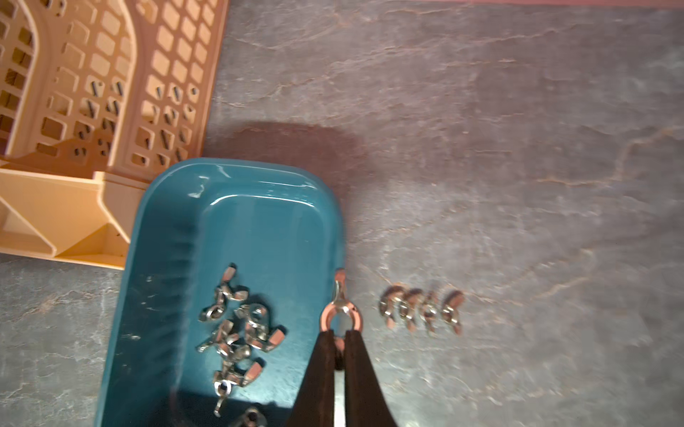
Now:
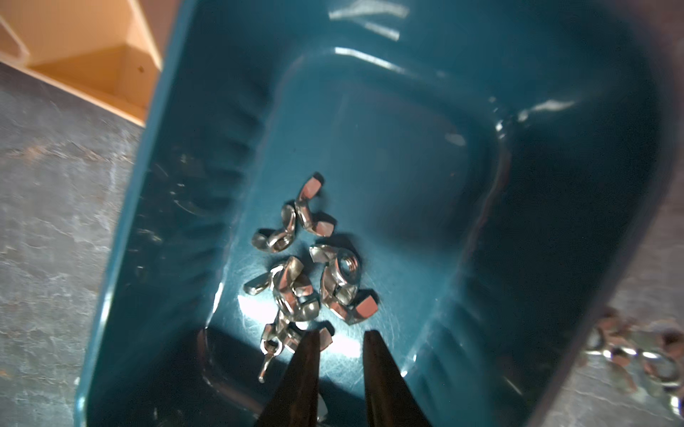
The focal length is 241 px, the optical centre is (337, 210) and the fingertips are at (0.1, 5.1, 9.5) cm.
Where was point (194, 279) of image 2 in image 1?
[162, 354]
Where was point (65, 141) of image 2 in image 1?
[68, 291]
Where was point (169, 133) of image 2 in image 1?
[137, 270]
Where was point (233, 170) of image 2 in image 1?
[180, 277]
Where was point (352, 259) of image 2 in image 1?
[261, 308]
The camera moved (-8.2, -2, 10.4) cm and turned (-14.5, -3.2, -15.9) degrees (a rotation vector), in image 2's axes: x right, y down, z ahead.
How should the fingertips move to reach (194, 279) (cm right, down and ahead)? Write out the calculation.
In image 1: (162, 354)
Lens distortion: small, but non-square pixels can throw off triangulation
Estimated depth ~ 13.9 cm
Right of the camera ~ -8.3 cm
Down from the camera ~ 3.7 cm
Offset = (right, down, depth) - fingertips = (-8.3, 3.7, 13.9) - (0.1, 5.1, 9.5) = (-8.4, -1.4, 4.4) cm
Would closing now pinch that exact spot? no
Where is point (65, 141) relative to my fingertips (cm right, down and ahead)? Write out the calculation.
In image 1: (68, 291)
Lens distortion: small
Without the rotation = (68, 291) rotated by (14.5, 3.2, 15.9) degrees = (97, 157)
Parallax in x = 97 - 65 = 32 px
Pixels from centre = 97 - 337 = -240 px
Depth = (focal length * move right - pixels from centre * move ahead) / parallax = (241 * (-8.2) - (-240) * 10.4) / 32 = (-1976.2 - (-2496)) / 32 = 519.8 / 32 = 16.2 cm
Right of the camera ~ -18.5 cm
Down from the camera ~ -4.3 cm
Offset = (right, down, depth) - fingertips = (-18.5, -4.3, 16.2) - (0.1, 5.1, 9.5) = (-18.6, -9.4, 6.7) cm
Would closing now pinch that exact spot? no
